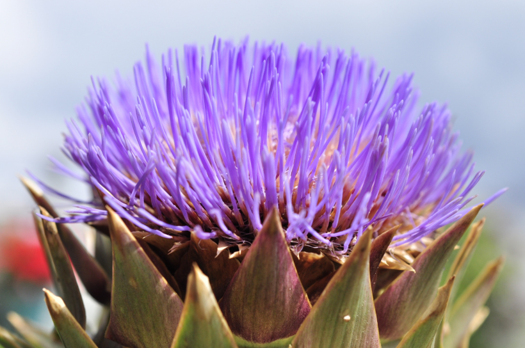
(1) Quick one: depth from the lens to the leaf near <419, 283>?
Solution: Approx. 14.8 cm.
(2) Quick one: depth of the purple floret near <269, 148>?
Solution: Approx. 15.6 cm.
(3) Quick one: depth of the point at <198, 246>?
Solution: Approx. 14.0 cm.
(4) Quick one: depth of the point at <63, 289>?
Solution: Approx. 16.2 cm.
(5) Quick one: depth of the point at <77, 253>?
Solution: Approx. 17.4 cm.
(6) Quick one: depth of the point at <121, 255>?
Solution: Approx. 13.6 cm.
